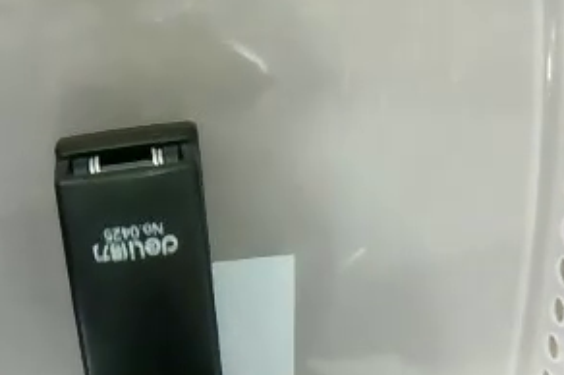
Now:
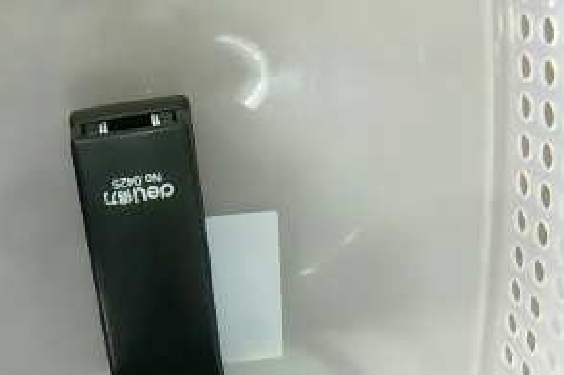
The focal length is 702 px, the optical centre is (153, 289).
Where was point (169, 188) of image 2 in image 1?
[171, 242]
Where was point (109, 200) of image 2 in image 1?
[99, 254]
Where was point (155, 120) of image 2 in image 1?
[157, 156]
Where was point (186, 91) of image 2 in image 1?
[193, 115]
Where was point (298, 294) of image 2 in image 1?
[313, 348]
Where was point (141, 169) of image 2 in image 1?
[139, 217]
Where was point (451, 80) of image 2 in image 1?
[495, 110]
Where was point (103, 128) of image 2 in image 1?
[94, 165]
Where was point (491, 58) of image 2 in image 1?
[541, 87]
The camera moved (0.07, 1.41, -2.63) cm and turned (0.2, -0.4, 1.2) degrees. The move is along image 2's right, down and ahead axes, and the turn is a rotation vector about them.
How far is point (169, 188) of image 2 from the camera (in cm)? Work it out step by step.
Same point in image 1: (171, 242)
Lens distortion: small
Corrected for the turn = (171, 242) rotated by (-0.2, 0.4, -1.2) degrees = (175, 244)
Shift in y = 244 - 188 = 56 px
Pixels from centre = 244 - 289 = -45 px
Depth = (focal length * move down - pixels from centre * move ahead) / shift = (702 * 1.41 - (-45) * (-2.63)) / 56 = (989.82 - 118.35) / 56 = 871.47 / 56 = 15.6 cm
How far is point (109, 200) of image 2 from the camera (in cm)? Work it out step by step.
Same point in image 1: (99, 254)
Lens distortion: small
Corrected for the turn = (99, 254) rotated by (-0.2, 0.4, -1.2) degrees = (103, 258)
Shift in y = 258 - 200 = 58 px
Pixels from centre = 258 - 289 = -31 px
Depth = (focal length * move down - pixels from centre * move ahead) / shift = (702 * 1.41 - (-31) * (-2.63)) / 58 = (989.82 - 81.53) / 58 = 908.29 / 58 = 15.7 cm
